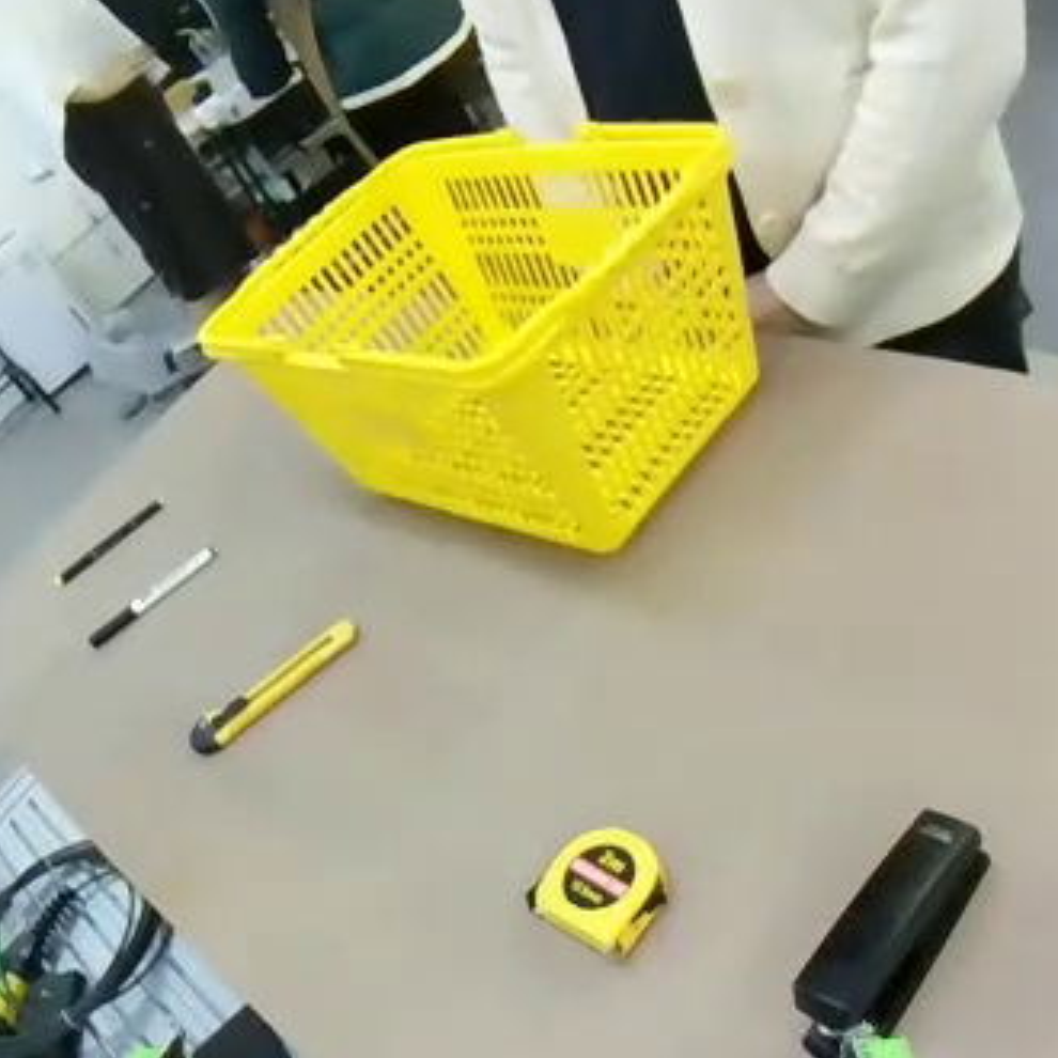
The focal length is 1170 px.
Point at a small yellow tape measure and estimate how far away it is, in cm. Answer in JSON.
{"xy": [601, 889], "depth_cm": 56.6}
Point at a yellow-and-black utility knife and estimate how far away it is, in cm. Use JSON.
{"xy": [274, 690], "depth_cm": 81.3}
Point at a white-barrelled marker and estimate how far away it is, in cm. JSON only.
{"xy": [152, 597], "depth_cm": 98.4}
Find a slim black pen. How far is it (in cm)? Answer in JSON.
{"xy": [113, 540], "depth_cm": 109.6}
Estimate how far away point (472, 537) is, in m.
0.83
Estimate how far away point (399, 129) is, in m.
2.13
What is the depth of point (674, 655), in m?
0.67
